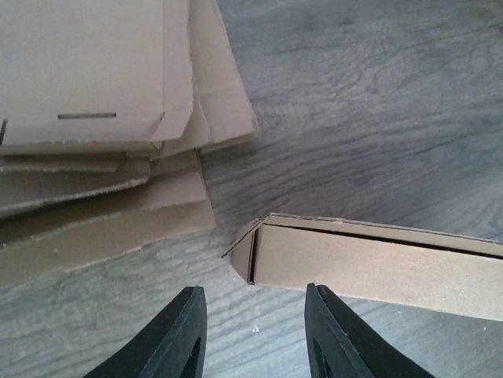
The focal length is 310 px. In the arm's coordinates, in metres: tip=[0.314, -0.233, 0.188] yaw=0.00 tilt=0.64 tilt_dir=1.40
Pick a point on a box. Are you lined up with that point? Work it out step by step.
Box: at (420, 268)
Going straight down, the gripper lands at: (232, 271)
Error right in the image ~ 0.082 m
Error up in the image ~ 0.007 m
Image right, in the arm's axes = (cos(yaw), sin(yaw)) = (cos(0.00), sin(0.00)) = (1.000, 0.000)
Image up, in the arm's axes = (-sin(yaw), cos(yaw)) = (0.000, 1.000)
Move = error right * image right + error up * image up = 0.082 * (1.000, 0.000) + 0.007 * (0.000, 1.000) = (0.082, 0.007) m
New position = tip + move = (0.314, -0.233) + (0.082, 0.007) = (0.396, -0.226) m
Distance to move = sqrt(0.082**2 + 0.007**2) = 0.082 m
Lined up (within 0.02 m)? 0.082 >= 0.02, so no
